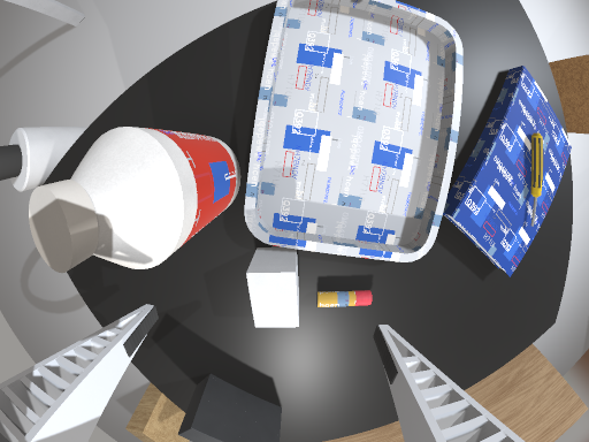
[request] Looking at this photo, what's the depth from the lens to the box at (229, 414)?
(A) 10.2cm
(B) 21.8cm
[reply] (B) 21.8cm
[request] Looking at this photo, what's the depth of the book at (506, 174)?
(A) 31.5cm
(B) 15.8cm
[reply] (B) 15.8cm
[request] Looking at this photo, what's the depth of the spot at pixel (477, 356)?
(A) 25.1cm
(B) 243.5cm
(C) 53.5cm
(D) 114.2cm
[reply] (A) 25.1cm
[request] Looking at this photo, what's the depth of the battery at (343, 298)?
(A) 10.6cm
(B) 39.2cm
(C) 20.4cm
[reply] (C) 20.4cm
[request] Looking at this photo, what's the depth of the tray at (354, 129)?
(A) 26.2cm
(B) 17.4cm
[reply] (B) 17.4cm
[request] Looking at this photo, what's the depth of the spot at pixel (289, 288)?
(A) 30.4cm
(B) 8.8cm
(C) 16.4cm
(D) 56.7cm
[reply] (C) 16.4cm
